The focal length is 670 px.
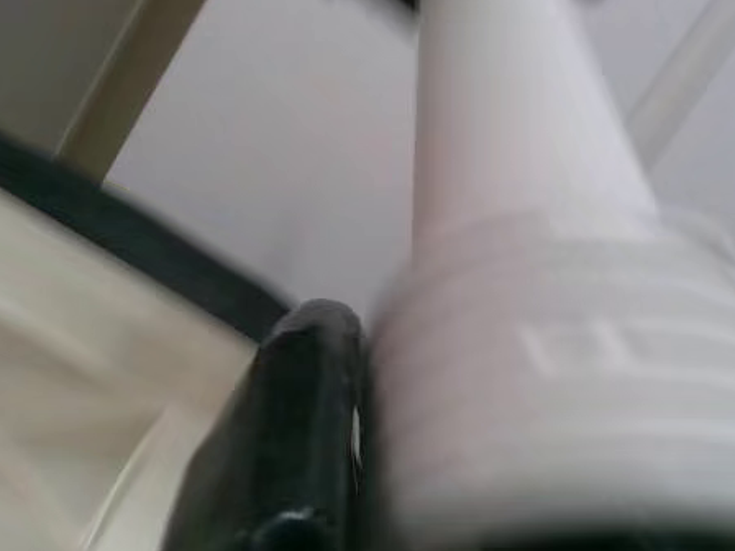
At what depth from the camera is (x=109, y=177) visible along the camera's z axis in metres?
0.652

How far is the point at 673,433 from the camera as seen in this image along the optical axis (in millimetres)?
63

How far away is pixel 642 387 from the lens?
0.215 ft

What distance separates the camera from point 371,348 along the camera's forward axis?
7.9cm
